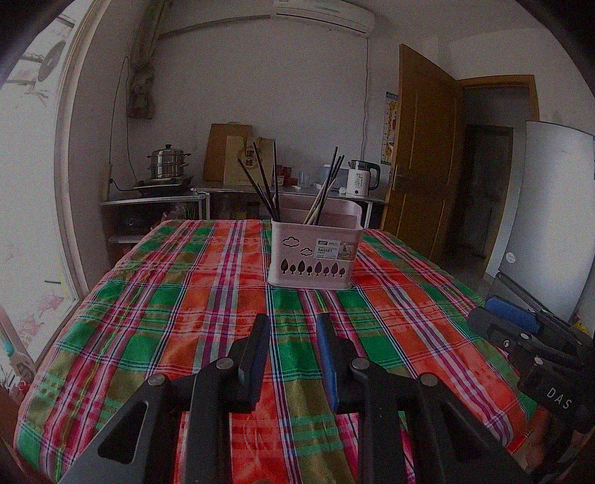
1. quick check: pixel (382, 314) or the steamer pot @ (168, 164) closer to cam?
pixel (382, 314)
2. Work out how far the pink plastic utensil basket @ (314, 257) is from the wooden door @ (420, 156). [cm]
147.7cm
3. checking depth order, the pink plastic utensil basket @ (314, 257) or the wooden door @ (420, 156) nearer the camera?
the pink plastic utensil basket
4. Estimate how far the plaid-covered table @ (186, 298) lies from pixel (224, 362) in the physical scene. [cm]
27.2cm
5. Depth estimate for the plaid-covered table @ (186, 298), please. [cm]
31.4cm
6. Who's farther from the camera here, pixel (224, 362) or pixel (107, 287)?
pixel (107, 287)
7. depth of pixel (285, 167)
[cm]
160.3cm
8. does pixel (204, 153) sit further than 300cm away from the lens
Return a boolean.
false
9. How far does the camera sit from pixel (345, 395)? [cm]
6.5cm
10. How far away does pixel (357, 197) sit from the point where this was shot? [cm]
131.6cm
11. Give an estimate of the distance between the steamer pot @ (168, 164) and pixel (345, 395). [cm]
150.7cm
